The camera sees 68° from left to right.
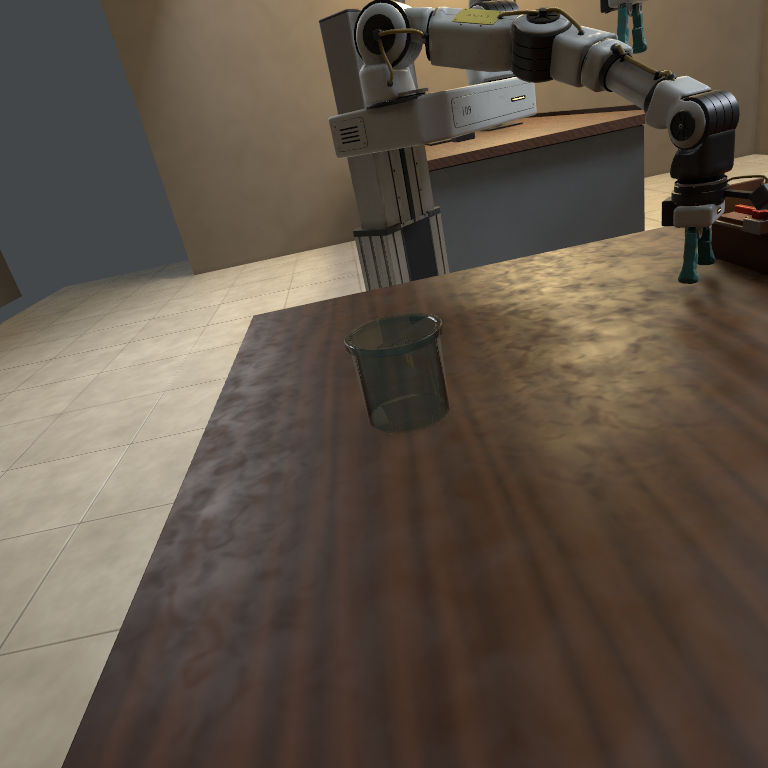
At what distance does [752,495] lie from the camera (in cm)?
42.1

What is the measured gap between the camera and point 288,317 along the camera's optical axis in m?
1.085

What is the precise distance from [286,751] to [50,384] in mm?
4084

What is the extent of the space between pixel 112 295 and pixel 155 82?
2204 millimetres

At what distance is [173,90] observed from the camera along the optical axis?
18.489ft

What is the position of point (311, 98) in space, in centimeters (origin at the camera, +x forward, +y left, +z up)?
(576.4, 72.9, 287.0)

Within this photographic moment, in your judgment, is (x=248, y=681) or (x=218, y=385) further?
(x=218, y=385)

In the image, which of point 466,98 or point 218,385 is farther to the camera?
point 218,385

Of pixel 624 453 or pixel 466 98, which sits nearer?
pixel 624 453

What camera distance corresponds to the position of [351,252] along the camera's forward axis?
5797 mm

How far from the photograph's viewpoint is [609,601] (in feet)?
1.185

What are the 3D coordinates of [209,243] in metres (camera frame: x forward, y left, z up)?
(6.247, 1.901, 1.531)

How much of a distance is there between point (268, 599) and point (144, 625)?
0.094m

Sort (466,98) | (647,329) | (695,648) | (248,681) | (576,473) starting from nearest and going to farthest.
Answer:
(695,648), (248,681), (576,473), (647,329), (466,98)

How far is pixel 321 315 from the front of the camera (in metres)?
1.054

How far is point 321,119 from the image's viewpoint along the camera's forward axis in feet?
19.188

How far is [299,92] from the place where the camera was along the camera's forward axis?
5.734m

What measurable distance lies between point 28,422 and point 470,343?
323.7cm

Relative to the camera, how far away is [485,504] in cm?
47.1

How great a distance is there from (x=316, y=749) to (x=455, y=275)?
3.036 feet

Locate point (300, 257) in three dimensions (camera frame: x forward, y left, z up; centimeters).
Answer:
(609.3, 88.7, 134.4)

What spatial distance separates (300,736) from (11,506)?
8.405 feet

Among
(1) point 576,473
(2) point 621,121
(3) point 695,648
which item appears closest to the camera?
(3) point 695,648
